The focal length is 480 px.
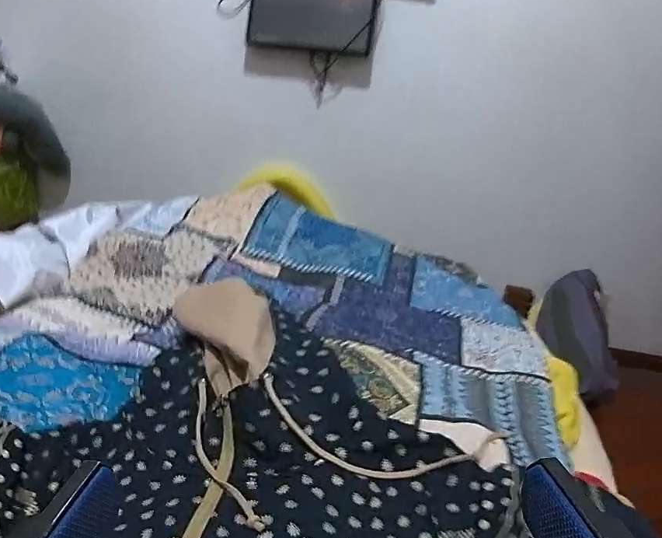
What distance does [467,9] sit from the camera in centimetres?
138.0

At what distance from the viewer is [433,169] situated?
159.4cm

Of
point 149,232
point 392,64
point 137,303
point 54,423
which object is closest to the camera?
point 54,423

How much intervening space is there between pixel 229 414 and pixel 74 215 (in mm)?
702

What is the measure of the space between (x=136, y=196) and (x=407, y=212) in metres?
1.011

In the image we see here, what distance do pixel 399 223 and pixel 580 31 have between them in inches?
38.64

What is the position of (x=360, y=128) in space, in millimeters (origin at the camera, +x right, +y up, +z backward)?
(102, 476, -1567)

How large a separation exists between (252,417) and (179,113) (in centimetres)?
144.0

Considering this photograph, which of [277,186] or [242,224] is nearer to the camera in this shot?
[242,224]

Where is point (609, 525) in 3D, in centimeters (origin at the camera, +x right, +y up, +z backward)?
(5.6, -4.9, -7.3)

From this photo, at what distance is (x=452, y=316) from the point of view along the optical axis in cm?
72.2

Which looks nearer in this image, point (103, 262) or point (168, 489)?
point (168, 489)

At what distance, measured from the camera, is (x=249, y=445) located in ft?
1.343

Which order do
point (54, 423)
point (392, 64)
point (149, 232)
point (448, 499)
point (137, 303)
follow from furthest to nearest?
point (392, 64), point (149, 232), point (137, 303), point (54, 423), point (448, 499)

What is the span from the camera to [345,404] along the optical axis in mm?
452

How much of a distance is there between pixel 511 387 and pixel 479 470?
18.3 cm

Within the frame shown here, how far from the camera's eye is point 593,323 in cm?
150.0

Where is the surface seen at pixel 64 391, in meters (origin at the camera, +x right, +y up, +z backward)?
(-0.321, -0.140, -0.494)

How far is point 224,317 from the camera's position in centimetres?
54.4

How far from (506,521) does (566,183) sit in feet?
4.941

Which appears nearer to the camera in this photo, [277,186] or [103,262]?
[103,262]

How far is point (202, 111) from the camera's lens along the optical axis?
1582 mm

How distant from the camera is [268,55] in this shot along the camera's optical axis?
1497mm
